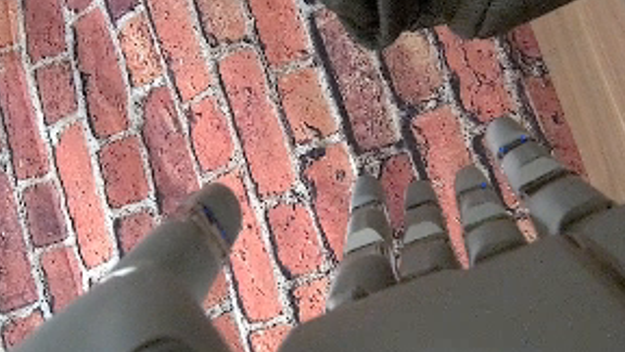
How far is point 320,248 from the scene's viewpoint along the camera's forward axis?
1.950 feet

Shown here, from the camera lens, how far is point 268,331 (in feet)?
2.017

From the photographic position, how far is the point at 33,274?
0.716m

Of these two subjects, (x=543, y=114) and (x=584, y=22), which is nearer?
(x=584, y=22)

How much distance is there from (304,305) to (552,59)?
38.7cm

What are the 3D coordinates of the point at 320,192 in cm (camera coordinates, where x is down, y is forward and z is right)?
(1.7, 59.5, 1.2)

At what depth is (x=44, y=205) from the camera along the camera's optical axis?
0.720m

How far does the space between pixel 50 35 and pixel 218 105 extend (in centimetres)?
29.7

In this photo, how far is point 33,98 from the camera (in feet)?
2.423

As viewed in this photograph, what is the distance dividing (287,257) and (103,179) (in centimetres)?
28.6

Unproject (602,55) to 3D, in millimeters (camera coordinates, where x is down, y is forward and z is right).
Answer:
(-88, 359, 229)

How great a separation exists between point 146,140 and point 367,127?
311 mm

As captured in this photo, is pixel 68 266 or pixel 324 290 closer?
pixel 324 290

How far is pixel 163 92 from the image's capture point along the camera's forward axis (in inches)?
26.73

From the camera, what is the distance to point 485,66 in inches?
21.72

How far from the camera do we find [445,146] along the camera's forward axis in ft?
1.839

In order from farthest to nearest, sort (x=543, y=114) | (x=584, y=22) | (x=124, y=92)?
(x=124, y=92) → (x=543, y=114) → (x=584, y=22)

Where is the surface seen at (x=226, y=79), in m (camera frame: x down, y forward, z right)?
(-0.117, 0.643, -0.109)

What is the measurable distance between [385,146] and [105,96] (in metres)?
0.407

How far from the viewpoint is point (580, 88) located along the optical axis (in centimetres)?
43.5

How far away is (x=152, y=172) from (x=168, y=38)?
0.559 ft

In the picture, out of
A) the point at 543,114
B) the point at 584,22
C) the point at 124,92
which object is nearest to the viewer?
the point at 584,22

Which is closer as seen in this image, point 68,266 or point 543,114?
point 543,114
